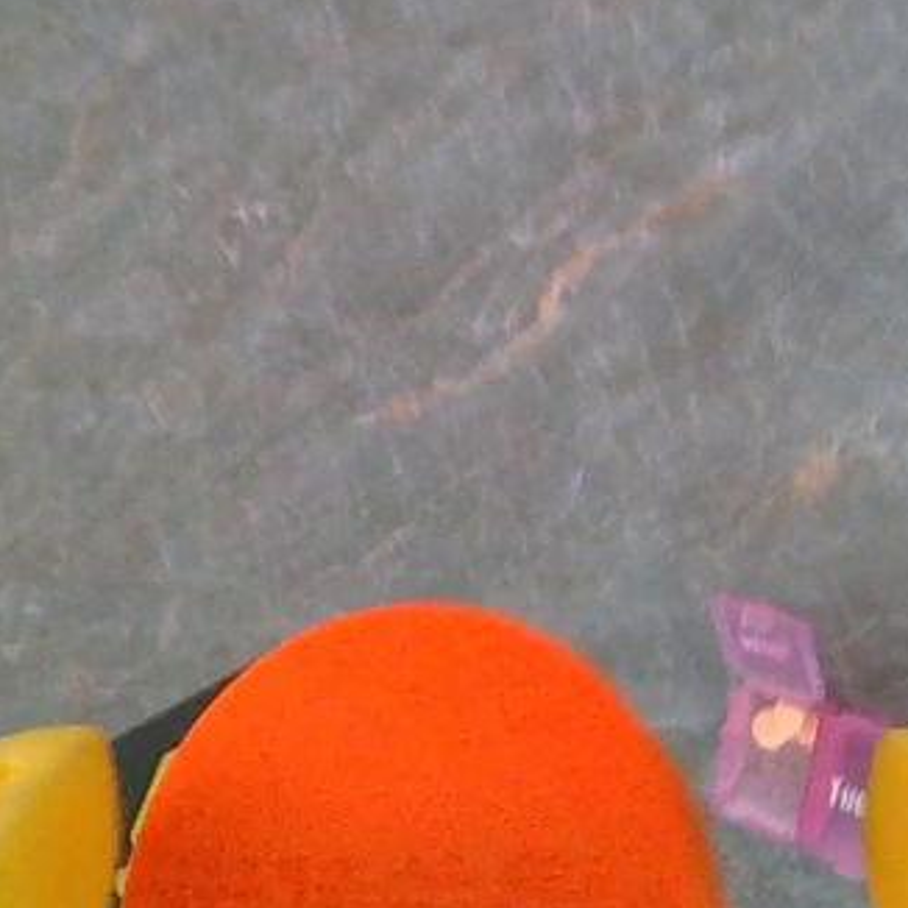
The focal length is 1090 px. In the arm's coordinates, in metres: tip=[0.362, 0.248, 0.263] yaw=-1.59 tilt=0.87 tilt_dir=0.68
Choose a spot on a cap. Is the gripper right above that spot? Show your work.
Cap: at (421, 831)
Where the gripper would land: (497, 784)
Error right in the image ≈ -0.004 m
Error up in the image ≈ -0.003 m
Image right, in the arm's axes = (cos(yaw), sin(yaw)) = (cos(-1.59), sin(-1.59)) = (-0.019, -1.000)
Image up, in the arm's axes = (-sin(yaw), cos(yaw)) = (1.000, -0.019)
Move = error right × image right + error up × image up = -0.004 × (-0.019, -1.000) + (-0.003) × (1.000, -0.019) = (-0.003, 0.004) m
New position = tip + move = (0.362, 0.248) + (-0.003, 0.004) = (0.359, 0.252) m
Distance to move = √((-0.003)² + 0.004²) = 0.005 m
Lined up (within 0.02 m)? 0.005 < 0.02, so yes
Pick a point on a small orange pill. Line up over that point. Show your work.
Small orange pill: at (784, 733)
Where the gripper would land: (497, 784)
Error right in the image ≈ -0.071 m (measured in the arm's xy plane; from this camera angle, the point appears right of the landing spot)
Error up in the image ≈ -0.028 m (measured in the arm's xy plane; from this camera angle, the point appears above the landing spot)
Image right, in the arm's axes = (cos(yaw), sin(yaw)) = (cos(-1.59), sin(-1.59)) = (-0.019, -1.000)
Image up, in the arm's axes = (-sin(yaw), cos(yaw)) = (1.000, -0.019)
Move = error right × image right + error up × image up = -0.071 × (-0.019, -1.000) + (-0.028) × (1.000, -0.019) = (-0.027, 0.072) m
New position = tip + move = (0.362, 0.248) + (-0.027, 0.072) = (0.335, 0.320) m
Distance to move = √((-0.027)² + 0.072²) = 0.077 m
Already lined up (within 0.02 m)? 0.077 ≥ 0.02, so no
